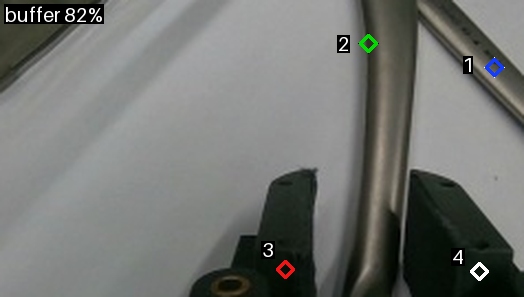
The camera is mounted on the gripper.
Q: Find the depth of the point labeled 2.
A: Around 5.6 inches.
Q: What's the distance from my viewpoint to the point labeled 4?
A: Around 2.6 inches.
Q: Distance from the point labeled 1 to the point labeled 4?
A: approx 3.4 inches
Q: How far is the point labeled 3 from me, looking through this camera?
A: About 2.8 inches.
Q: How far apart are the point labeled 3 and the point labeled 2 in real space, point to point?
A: I'd say 3.6 inches.
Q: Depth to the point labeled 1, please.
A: 5.3 inches.
